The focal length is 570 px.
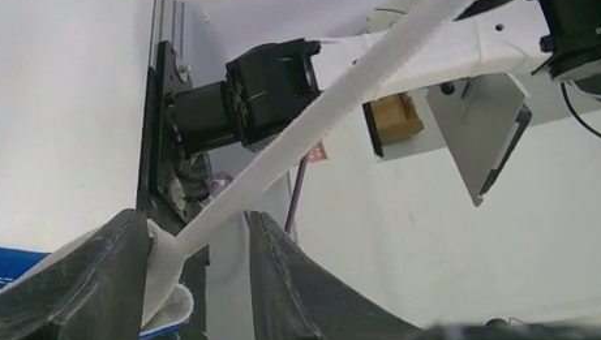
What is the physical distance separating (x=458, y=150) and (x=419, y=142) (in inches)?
77.81

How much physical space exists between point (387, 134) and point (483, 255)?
809mm

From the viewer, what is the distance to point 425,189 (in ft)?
8.954

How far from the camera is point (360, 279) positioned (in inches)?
101.29

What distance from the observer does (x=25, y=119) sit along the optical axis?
31.1 cm

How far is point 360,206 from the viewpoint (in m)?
2.750

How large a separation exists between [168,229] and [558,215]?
2.373 metres

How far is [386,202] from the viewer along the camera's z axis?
107.79 inches

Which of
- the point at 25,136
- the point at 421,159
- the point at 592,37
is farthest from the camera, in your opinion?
the point at 421,159

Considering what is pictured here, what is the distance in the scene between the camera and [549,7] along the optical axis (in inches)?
19.22

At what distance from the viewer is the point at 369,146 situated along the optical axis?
292.6 cm

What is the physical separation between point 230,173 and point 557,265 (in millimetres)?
2105

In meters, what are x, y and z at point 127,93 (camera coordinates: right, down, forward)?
(-0.148, -0.066, 0.466)

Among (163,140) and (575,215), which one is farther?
(575,215)

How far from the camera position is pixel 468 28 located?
0.487 metres

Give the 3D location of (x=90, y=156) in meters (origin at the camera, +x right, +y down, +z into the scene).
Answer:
(-0.147, -0.009, 0.379)

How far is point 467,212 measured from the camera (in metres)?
2.630

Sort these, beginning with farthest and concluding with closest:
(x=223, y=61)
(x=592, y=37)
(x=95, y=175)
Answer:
(x=223, y=61) → (x=592, y=37) → (x=95, y=175)

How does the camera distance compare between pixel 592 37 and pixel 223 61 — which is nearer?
pixel 592 37

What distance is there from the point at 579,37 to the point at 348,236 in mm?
2239

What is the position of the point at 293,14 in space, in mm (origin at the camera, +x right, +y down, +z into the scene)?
(-12, -233, 850)

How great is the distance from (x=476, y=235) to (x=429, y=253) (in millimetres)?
212
